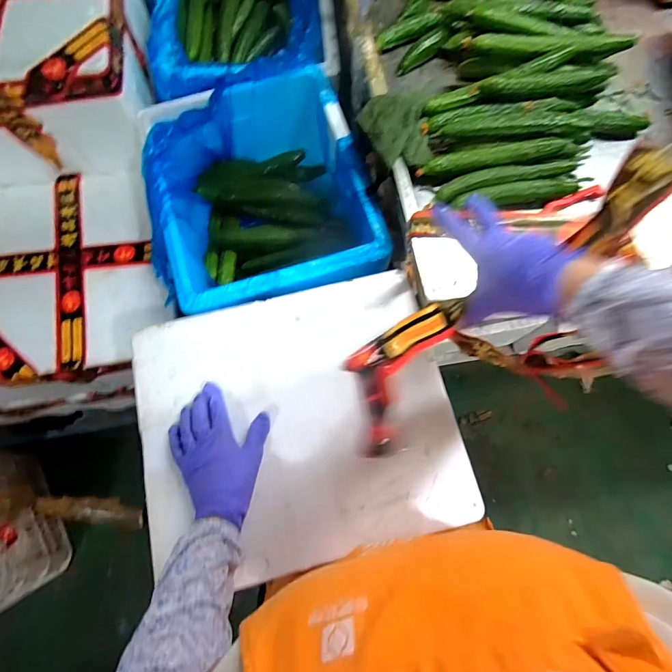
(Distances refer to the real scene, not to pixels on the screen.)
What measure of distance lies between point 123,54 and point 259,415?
2.553ft

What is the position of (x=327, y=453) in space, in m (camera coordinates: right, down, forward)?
(-0.012, 0.163, 0.543)

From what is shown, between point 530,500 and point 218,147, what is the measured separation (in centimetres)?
138.0

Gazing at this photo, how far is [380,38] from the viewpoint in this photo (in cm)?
70.7

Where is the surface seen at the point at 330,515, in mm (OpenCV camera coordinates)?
(-7, 239, 516)

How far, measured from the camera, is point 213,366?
582 mm

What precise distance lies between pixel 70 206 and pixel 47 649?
127.0 cm

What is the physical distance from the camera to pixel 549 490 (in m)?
1.29

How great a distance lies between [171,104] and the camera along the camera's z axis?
77.5cm

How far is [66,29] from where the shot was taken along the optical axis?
0.69 m

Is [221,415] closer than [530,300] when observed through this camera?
No

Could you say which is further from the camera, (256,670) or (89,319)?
(89,319)

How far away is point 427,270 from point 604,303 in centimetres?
33.6

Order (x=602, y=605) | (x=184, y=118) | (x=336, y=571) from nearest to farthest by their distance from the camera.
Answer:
(x=602, y=605) → (x=336, y=571) → (x=184, y=118)

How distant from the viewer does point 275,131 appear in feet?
2.82

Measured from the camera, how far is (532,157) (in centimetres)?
62.1

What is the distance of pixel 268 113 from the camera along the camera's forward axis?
2.702ft

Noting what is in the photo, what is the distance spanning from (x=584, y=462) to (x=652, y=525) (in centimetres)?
24.6

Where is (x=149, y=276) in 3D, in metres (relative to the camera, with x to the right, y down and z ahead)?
(-0.401, -0.127, 0.837)

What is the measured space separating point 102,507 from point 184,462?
1020mm

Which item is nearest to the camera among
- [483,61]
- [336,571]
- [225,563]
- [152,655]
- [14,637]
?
[336,571]

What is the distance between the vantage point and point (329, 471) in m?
0.54

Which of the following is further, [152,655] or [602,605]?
[152,655]
